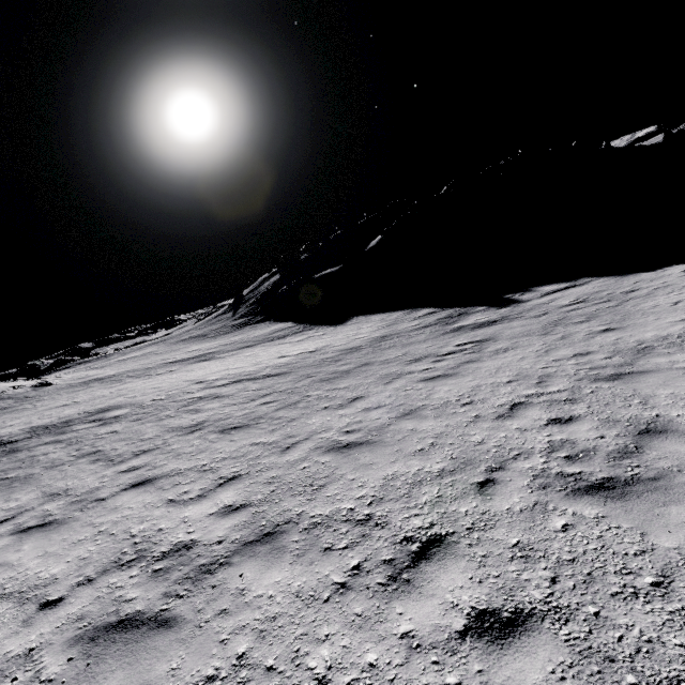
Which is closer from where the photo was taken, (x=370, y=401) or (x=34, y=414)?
(x=370, y=401)

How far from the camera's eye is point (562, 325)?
12156mm

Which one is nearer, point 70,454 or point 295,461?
point 295,461

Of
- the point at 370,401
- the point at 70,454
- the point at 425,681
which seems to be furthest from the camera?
the point at 70,454

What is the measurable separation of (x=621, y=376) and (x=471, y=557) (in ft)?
19.8

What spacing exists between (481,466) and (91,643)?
521 cm

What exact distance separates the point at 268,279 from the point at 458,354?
68509 mm

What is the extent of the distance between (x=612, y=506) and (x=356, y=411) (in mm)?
5518

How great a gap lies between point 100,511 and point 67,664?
11.6ft

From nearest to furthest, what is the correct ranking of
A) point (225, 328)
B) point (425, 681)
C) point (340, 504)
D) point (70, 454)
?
point (425, 681) < point (340, 504) < point (70, 454) < point (225, 328)

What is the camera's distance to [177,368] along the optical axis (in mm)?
25094

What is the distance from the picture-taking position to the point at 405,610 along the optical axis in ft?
10.6

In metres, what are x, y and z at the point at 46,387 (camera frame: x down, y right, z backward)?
(3.63, -23.63, -27.34)

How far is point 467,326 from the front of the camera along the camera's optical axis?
15.8 metres

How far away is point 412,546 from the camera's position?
3.97m

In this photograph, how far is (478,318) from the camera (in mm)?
17156

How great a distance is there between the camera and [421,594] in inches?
132

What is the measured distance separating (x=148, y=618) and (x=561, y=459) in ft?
18.4

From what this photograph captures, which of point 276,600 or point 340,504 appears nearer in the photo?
point 276,600

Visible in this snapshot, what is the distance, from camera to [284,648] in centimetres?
313

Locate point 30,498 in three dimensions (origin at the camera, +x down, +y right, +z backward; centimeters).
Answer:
(356, -713, -783)

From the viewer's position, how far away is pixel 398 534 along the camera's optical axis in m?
4.21

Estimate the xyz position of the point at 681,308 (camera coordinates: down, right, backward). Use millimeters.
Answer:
(-1039, 10439, -10555)
